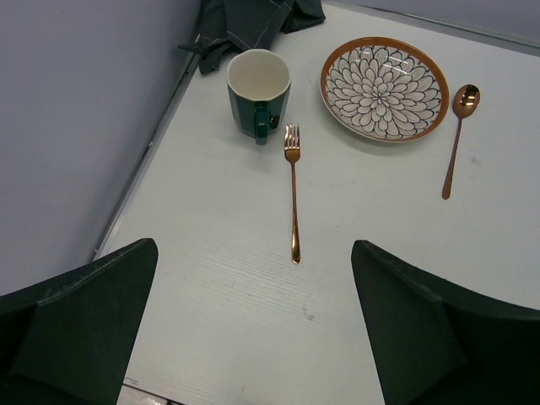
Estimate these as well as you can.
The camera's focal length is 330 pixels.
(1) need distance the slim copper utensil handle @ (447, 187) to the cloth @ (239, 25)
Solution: 42.0 cm.
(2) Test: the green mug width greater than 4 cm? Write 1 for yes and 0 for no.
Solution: 1
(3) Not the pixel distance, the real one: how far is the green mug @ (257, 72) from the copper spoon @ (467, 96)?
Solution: 34.9 cm.
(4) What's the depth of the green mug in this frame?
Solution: 42.3 cm.
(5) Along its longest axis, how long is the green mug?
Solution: 12.4 cm.
